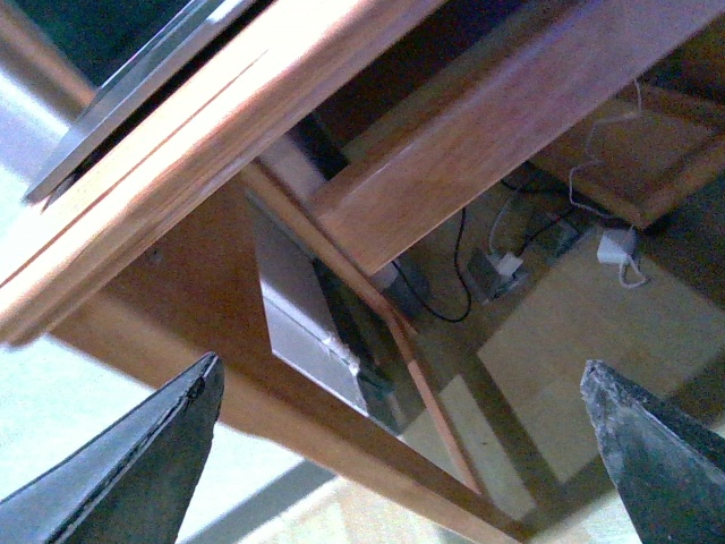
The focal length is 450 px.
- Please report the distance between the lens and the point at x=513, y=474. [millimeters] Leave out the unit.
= 740
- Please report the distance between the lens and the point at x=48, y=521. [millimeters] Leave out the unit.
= 56
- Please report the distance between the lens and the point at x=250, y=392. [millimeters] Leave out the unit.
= 265
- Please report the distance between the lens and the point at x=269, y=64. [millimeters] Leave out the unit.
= 152
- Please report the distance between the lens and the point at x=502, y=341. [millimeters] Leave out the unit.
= 886
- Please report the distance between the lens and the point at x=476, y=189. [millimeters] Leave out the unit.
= 208
